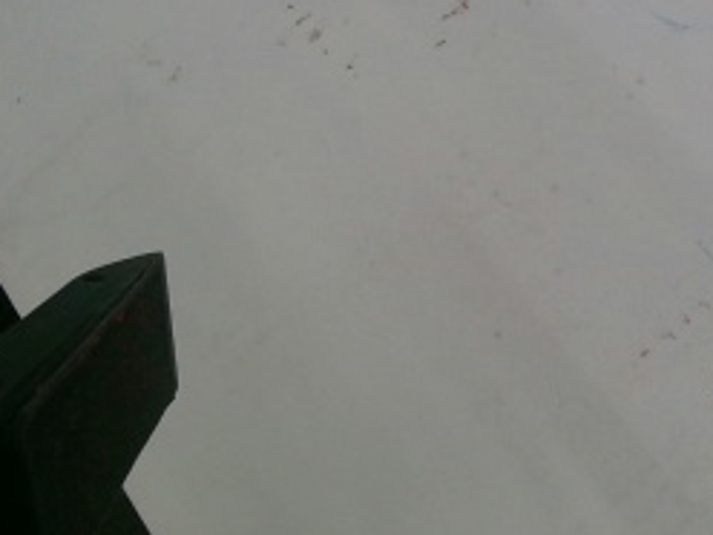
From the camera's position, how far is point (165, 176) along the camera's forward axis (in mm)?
286

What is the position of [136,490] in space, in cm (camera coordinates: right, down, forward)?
(-9.3, 9.4, 27.2)

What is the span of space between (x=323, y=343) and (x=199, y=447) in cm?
6.8

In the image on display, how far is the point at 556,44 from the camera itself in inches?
10.22

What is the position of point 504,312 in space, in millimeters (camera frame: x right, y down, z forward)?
(60, 18, 252)

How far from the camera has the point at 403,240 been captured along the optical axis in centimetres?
26.3

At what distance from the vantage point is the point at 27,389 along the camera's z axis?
0.207ft

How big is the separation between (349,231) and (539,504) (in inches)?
5.22

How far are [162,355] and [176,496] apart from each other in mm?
198

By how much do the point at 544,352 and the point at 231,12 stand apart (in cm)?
20.7

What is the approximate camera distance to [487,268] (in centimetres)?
25.5

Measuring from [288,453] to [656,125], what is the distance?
203 mm

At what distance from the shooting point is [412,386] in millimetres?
255

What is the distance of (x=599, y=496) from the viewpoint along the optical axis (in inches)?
9.35

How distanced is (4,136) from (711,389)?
1.088 feet

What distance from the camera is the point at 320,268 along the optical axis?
26.8 cm

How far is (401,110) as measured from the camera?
0.882 ft

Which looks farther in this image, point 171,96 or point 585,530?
point 171,96

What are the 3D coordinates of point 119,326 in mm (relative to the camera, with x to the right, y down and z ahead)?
(-30, 7, 80)
